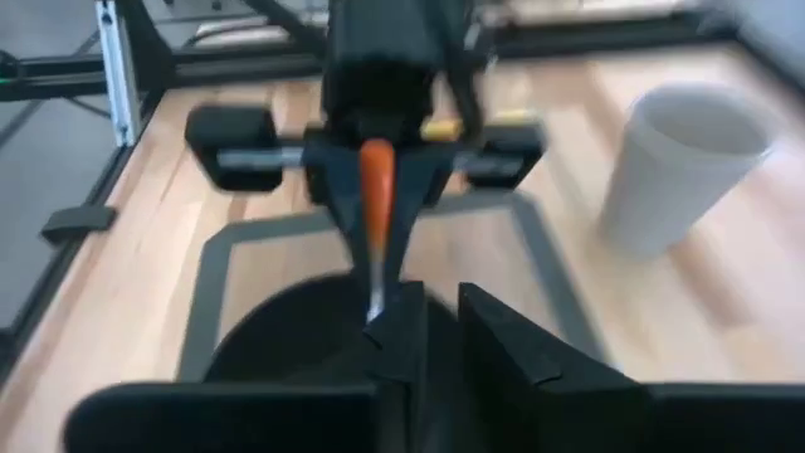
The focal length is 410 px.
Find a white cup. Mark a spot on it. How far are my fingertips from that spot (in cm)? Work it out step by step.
Where the fingertips would meet: pixel (443, 297), depth ≈ 10.9 cm
White cup: pixel (697, 137), depth ≈ 28.8 cm
Forward = object depth - fingertip depth = 28.8 - 10.9 = 17.9 cm
Right of the fingertips ≈ 19.9 cm
Down from the fingertips ≈ -8.3 cm
Distance = sqrt(forward^2 + right^2 + down^2) = sqrt(17.9^2 + 19.9^2 + (-8.3)^2) = 28.0 cm
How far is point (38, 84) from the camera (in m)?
0.493
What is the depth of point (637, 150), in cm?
26.5
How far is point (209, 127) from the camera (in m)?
0.212
